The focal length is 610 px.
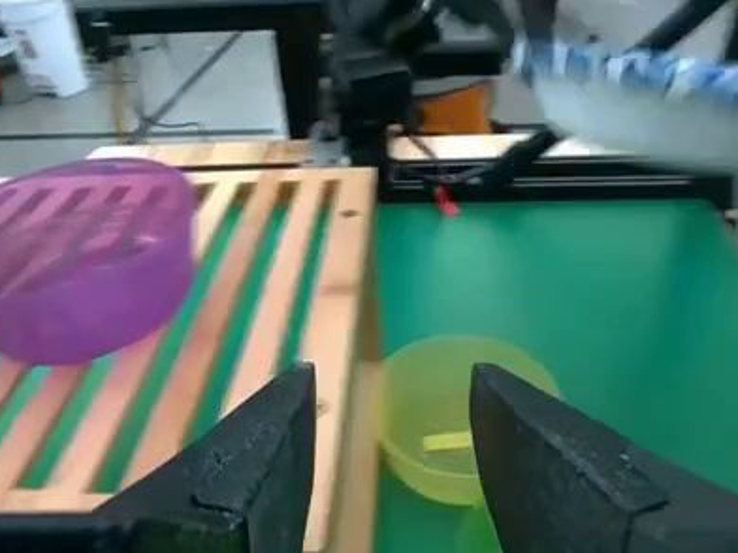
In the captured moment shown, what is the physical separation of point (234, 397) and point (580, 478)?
0.575ft

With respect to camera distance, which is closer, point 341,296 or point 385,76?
point 341,296

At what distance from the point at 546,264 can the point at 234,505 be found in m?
0.545

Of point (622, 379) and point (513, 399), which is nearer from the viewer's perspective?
point (513, 399)

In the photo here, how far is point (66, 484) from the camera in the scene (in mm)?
197

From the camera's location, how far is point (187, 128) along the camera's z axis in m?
2.700

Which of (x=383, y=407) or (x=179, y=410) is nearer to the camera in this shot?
(x=179, y=410)

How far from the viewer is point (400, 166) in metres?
0.697

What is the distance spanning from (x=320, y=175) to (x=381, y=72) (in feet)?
0.813

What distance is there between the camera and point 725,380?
1.468 feet

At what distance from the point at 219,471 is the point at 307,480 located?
1.27 inches

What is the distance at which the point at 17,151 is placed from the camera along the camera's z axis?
271.7 cm

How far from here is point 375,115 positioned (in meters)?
0.618

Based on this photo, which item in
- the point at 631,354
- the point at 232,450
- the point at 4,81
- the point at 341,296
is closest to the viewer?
the point at 232,450

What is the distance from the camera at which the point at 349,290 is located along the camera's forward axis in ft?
0.908

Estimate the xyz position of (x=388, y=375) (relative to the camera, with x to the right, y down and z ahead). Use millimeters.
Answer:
(13, 67, 415)

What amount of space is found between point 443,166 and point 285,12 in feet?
1.534

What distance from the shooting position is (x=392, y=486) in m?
0.386

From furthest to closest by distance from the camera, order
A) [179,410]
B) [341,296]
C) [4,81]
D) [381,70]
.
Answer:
[4,81], [381,70], [341,296], [179,410]

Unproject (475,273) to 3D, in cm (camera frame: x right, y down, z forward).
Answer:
(9.7, -0.2, 56.7)

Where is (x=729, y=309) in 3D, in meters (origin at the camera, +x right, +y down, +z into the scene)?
(0.294, 0.027, 0.512)

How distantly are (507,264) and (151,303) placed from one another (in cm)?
39.6

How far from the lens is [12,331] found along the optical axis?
8.79 inches
